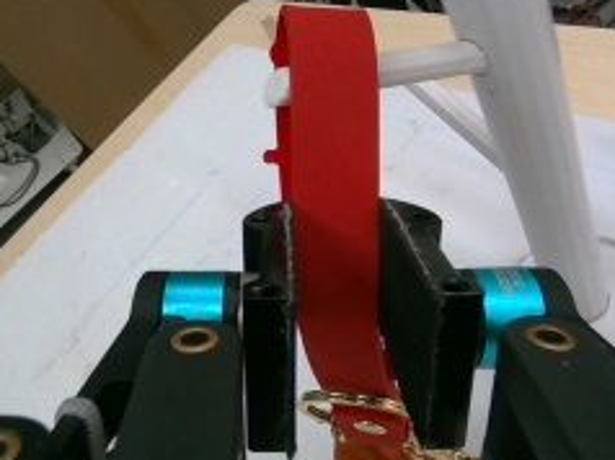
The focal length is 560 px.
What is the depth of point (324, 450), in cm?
23.3
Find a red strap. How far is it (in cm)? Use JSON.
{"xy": [326, 153], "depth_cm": 9.6}
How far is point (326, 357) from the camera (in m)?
0.111
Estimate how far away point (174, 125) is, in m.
0.470
